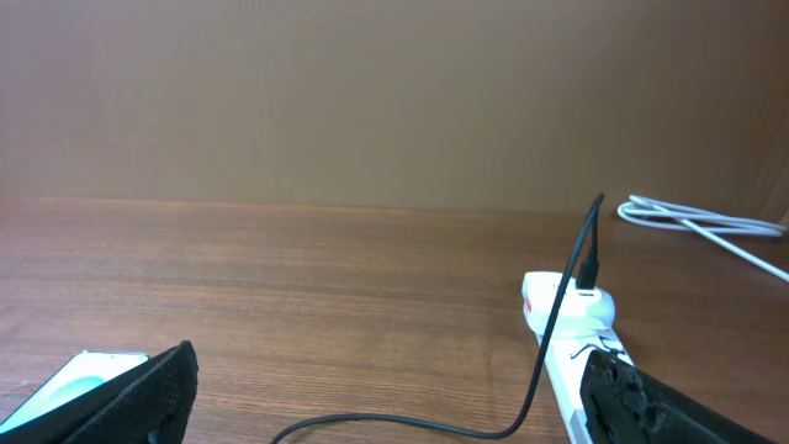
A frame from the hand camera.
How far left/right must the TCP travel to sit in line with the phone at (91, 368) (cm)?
About 24.6 cm left, I think.
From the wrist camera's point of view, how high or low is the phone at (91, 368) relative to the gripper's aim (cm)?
About 17.3 cm down.
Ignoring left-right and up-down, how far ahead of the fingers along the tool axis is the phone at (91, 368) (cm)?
17.1 cm from the fingertips.
